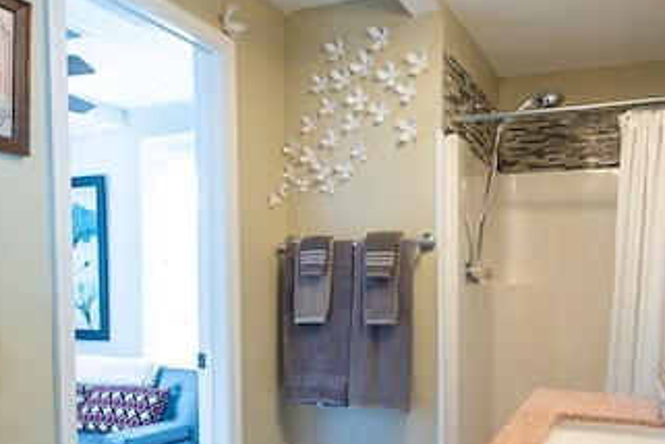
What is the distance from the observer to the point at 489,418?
2715mm

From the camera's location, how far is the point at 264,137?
2.45 m

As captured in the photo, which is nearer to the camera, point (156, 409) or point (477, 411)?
point (477, 411)

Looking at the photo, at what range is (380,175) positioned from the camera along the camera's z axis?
7.64ft

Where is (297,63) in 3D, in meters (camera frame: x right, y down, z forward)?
(-0.12, -0.68, 2.58)

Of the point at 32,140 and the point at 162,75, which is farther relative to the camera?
the point at 162,75

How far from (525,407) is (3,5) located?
181 centimetres

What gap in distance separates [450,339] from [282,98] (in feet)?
4.27

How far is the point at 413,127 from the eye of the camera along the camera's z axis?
2272mm

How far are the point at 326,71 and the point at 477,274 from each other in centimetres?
113

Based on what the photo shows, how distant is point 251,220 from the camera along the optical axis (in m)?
2.34

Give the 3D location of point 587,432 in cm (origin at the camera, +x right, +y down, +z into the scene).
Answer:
(77, 64, 145)

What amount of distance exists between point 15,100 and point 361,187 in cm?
123

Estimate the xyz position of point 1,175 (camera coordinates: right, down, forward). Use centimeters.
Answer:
(-80, -9, 152)

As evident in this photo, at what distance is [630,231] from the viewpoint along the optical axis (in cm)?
222

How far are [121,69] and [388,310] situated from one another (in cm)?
223

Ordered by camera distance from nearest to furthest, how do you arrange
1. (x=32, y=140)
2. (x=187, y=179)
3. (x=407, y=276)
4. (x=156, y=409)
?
(x=32, y=140) < (x=407, y=276) < (x=156, y=409) < (x=187, y=179)

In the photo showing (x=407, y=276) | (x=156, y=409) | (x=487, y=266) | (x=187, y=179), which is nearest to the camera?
(x=407, y=276)

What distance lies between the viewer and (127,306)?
13.4ft

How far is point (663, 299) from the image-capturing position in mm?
2035

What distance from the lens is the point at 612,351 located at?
7.14ft

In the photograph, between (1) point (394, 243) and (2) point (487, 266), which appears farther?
(2) point (487, 266)

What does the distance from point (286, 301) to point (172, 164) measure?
205cm
